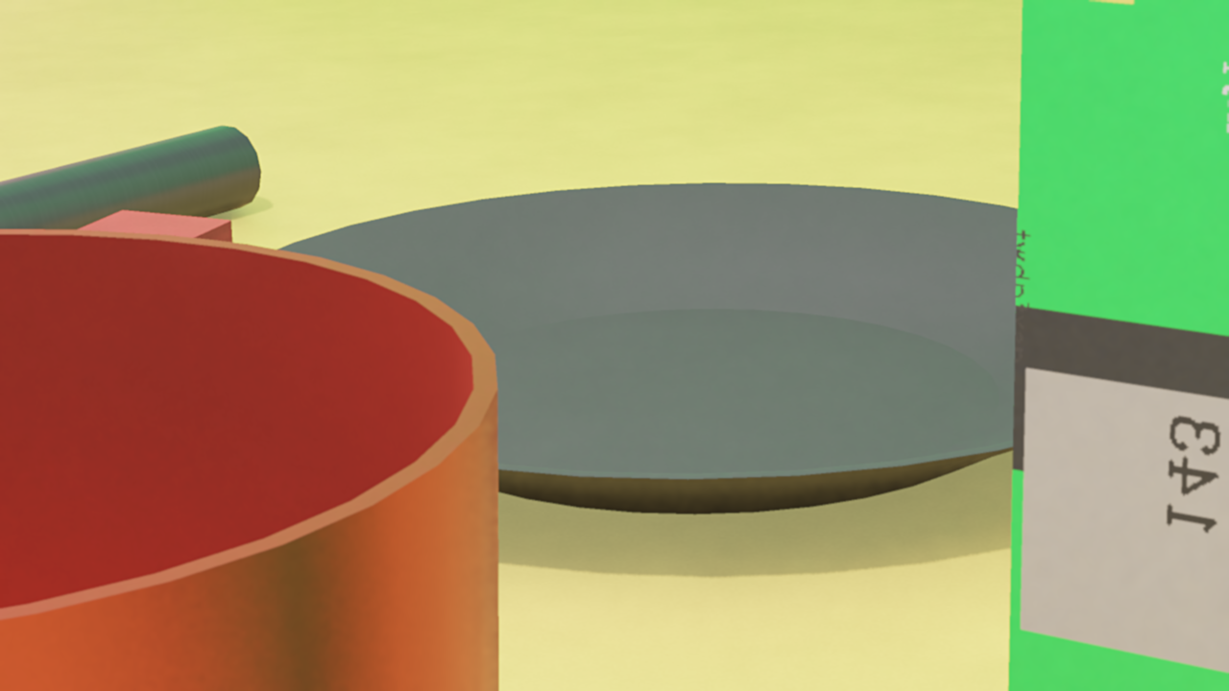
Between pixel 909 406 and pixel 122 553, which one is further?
pixel 909 406

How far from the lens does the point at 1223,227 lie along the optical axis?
0.293 meters

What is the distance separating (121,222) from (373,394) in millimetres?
306

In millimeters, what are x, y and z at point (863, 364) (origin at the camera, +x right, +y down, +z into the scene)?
(59, 4, 673)

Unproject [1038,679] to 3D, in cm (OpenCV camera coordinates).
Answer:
(4.7, 3.7, 31.9)

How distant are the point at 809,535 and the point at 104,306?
0.185m

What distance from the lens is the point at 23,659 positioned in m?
0.293

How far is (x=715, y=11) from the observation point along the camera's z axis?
1146mm

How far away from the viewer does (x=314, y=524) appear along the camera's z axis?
31.5 cm

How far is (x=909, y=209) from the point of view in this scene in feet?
2.429

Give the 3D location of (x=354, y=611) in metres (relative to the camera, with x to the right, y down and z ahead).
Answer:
(-0.029, 0.030, 0.322)

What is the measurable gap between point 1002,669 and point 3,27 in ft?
2.398

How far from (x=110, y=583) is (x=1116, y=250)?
20.9 cm

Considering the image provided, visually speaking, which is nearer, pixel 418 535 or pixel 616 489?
pixel 418 535

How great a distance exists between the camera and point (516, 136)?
933mm

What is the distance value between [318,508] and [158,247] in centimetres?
4.7

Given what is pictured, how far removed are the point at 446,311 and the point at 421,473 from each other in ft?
0.221

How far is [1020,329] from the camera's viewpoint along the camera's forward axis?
30.9 cm

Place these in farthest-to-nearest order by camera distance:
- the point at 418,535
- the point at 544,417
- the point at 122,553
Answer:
the point at 544,417 → the point at 122,553 → the point at 418,535

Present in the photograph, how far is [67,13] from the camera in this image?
1170 mm

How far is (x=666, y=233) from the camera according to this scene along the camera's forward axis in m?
0.746

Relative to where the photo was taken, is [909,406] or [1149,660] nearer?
[1149,660]

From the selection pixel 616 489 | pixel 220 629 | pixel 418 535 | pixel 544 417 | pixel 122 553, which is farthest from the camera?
pixel 544 417
